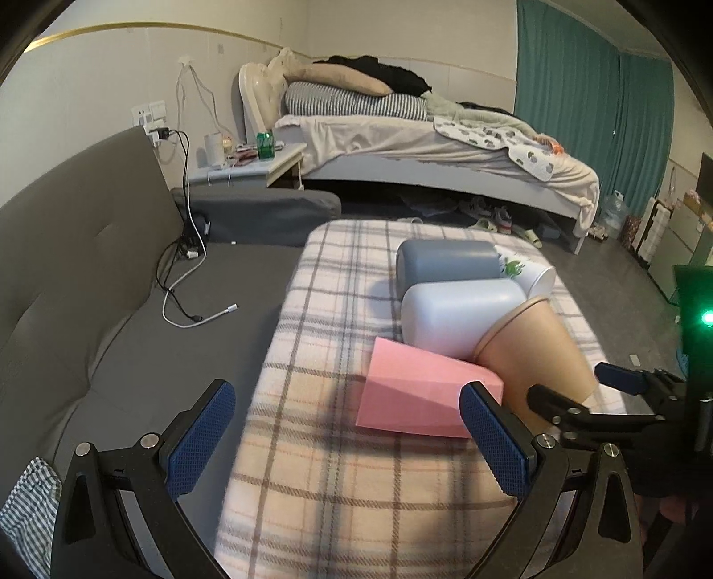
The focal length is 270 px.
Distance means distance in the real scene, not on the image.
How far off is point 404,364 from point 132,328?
672 mm

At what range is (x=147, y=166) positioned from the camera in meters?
0.573

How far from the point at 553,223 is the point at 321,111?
1746 millimetres

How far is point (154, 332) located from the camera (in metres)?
0.524

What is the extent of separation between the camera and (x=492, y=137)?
1.121m

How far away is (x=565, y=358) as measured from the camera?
0.149 metres

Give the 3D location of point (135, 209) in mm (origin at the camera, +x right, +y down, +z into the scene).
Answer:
(-576, -259, 553)

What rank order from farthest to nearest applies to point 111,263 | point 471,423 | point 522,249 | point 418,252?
point 111,263, point 522,249, point 418,252, point 471,423

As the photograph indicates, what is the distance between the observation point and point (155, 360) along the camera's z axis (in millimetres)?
470

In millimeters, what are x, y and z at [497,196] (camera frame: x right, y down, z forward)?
(834, -598, 1269)

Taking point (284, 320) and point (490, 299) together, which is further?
point (284, 320)

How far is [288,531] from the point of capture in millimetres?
136

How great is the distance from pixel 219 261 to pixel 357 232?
0.484m

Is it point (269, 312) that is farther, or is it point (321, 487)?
point (269, 312)

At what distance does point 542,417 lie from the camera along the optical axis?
12.9 cm

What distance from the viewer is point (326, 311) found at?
0.950 ft

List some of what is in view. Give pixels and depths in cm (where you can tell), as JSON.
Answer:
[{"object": "white cup", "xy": [459, 316], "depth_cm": 19.9}, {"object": "nightstand", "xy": [250, 169], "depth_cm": 87.2}, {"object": "bed", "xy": [423, 147], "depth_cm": 120.1}, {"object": "grey cup", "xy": [446, 262], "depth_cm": 24.6}, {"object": "grey sofa", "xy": [89, 289]}, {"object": "pink faceted cup", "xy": [423, 396], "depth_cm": 16.0}]

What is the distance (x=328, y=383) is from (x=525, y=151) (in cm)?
156.9
